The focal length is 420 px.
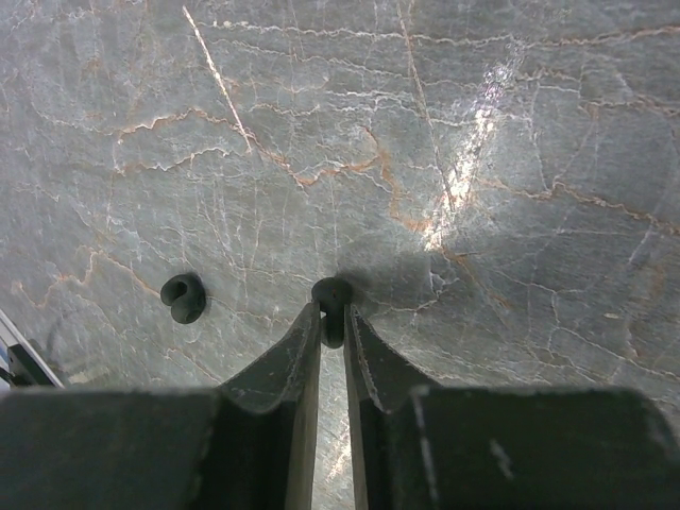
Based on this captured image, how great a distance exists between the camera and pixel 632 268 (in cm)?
10.6

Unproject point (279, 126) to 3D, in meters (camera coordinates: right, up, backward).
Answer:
(-0.023, 0.050, -0.161)

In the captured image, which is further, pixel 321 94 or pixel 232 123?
pixel 232 123

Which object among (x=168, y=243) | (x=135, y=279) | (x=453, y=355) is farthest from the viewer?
(x=135, y=279)

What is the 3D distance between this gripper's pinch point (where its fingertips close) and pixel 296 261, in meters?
0.034

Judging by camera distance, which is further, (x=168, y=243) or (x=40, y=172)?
(x=40, y=172)

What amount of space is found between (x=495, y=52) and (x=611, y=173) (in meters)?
0.044

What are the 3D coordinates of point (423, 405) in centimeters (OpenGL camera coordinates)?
(0.8, -1.4, -3.9)

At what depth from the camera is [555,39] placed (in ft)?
0.342

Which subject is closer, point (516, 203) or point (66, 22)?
point (516, 203)

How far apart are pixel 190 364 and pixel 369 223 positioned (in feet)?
0.503

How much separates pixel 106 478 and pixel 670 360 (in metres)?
0.129

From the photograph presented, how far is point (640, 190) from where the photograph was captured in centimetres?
10.2

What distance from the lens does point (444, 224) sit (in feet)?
0.435

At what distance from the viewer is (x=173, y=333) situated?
0.242 meters

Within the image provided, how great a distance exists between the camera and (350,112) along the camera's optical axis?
0.142 m

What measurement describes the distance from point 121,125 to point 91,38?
48 mm

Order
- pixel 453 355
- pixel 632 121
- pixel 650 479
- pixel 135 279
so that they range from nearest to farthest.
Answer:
pixel 650 479, pixel 632 121, pixel 453 355, pixel 135 279

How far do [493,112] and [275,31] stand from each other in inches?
3.40

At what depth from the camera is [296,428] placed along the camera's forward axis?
7.0 centimetres

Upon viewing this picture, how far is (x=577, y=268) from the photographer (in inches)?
4.48

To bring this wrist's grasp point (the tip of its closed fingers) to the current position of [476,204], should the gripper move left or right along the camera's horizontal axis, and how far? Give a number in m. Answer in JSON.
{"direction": "right", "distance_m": 0.044}

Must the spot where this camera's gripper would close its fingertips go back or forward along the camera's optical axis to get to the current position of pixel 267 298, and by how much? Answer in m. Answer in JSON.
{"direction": "forward", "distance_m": 0.040}

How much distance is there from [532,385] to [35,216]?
1.178ft

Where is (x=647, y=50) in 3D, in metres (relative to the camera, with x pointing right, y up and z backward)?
(0.071, 0.047, -0.095)

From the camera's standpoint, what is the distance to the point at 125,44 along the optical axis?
204mm

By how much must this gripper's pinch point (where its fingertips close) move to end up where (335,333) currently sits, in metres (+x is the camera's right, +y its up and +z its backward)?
(0.001, -0.008, -0.007)
